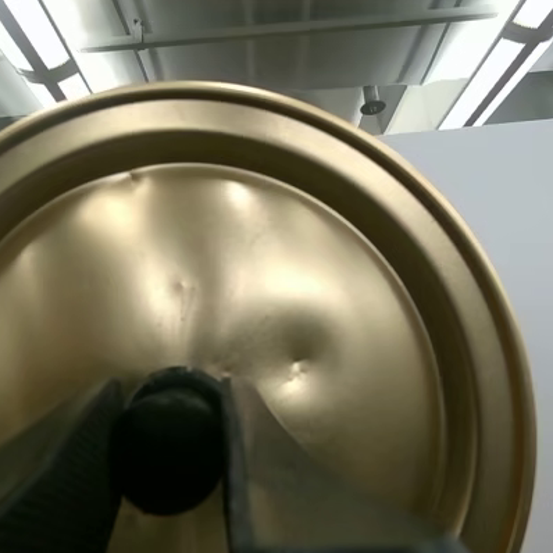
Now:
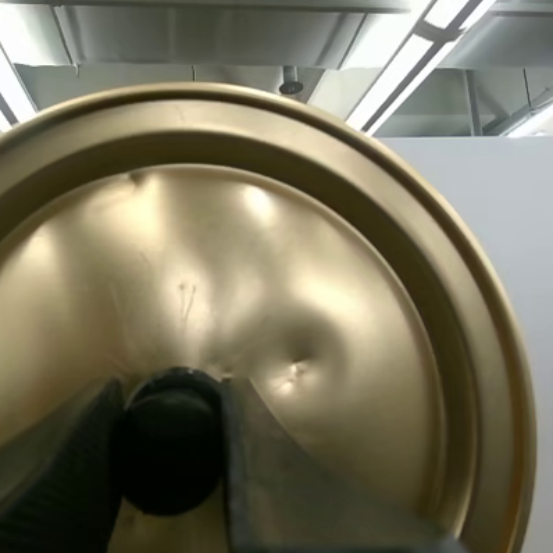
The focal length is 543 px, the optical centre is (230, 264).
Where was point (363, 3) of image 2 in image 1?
[444, 13]
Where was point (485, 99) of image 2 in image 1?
out of view
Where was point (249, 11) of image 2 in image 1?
[326, 35]
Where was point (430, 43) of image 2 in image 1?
[520, 46]
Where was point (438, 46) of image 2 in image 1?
[530, 48]
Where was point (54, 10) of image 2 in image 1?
[139, 54]
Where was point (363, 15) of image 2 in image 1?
[445, 25]
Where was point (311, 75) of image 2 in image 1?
[393, 93]
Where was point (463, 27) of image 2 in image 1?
out of view
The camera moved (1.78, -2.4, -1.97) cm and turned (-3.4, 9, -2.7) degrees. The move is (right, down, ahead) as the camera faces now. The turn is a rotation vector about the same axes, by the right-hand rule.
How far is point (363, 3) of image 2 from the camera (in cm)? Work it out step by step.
Match in image 1: (444, 13)
Lens distortion: small
Without the rotation = (444, 13) rotated by (3.4, -9, 2.7) degrees = (367, -5)
Disparity in y = -5 - 3 = -8 px, too small to triangulate
Depth by eye ≈ 224.4 cm
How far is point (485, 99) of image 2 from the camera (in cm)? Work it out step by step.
Match in image 1: out of view, so can't triangulate
Depth by eye ≈ 399.7 cm
